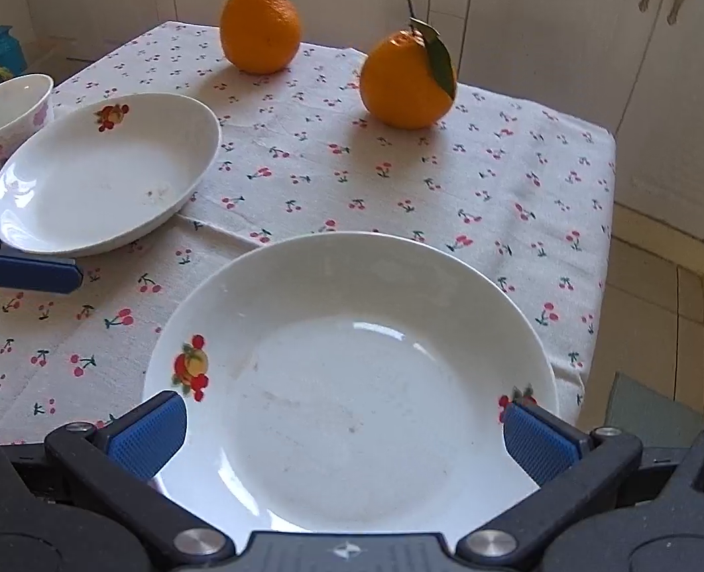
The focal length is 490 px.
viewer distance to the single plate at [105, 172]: 13.8 inches.
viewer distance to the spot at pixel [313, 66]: 18.4 inches.
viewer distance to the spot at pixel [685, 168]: 35.4 inches.
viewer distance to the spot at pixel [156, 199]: 12.8 inches.
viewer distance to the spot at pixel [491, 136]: 15.8 inches.
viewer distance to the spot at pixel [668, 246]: 41.2 inches.
